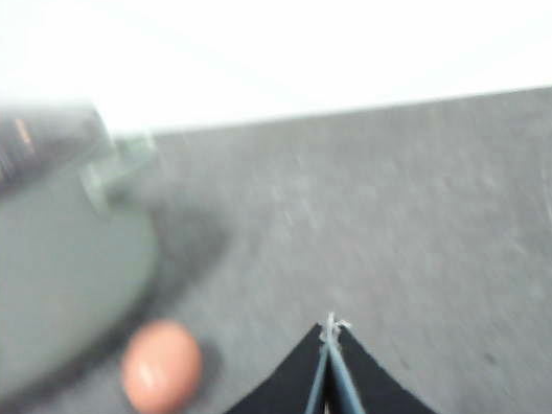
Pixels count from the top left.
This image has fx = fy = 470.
Relative to the gripper, how far over to the left or right is the pot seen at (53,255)? Answer: 168 millimetres to the left
how far up or down should you move the gripper, in its own frame, to line up on the egg? Answer: 96 millimetres down
How far should I advance the hand so its fingertips are level with the pot? Answer: roughly 149 millimetres
How far is the egg displaced sideways from the gripper fingers? Answer: 100 millimetres to the left
